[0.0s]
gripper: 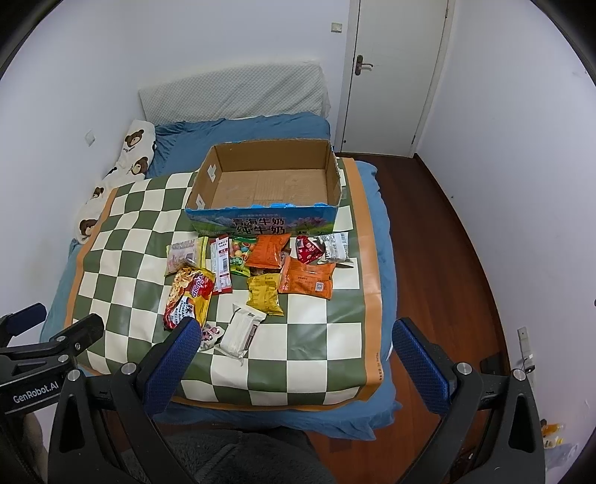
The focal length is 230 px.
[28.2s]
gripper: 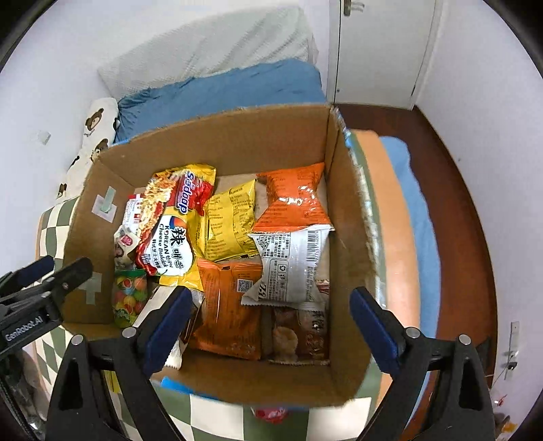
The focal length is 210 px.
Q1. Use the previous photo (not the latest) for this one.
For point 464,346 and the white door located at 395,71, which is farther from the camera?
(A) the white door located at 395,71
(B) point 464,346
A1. (A) the white door located at 395,71

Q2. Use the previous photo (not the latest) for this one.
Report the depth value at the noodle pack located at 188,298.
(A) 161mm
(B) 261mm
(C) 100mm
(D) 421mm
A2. (D) 421mm

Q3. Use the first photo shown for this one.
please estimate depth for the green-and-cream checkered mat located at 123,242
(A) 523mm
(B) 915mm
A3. (A) 523mm

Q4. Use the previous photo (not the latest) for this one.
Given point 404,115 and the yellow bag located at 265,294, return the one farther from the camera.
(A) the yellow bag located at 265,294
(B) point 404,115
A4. (B) point 404,115

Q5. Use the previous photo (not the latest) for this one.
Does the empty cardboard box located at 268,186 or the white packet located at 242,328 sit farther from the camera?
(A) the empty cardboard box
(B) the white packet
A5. (A) the empty cardboard box

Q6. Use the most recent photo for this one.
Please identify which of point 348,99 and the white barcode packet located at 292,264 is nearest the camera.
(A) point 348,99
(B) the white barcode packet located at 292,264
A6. (B) the white barcode packet located at 292,264

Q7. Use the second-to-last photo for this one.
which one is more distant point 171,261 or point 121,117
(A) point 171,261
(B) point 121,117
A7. (B) point 121,117

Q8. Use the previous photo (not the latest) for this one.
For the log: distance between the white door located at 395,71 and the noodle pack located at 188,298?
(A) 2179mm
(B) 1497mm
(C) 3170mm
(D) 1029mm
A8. (A) 2179mm

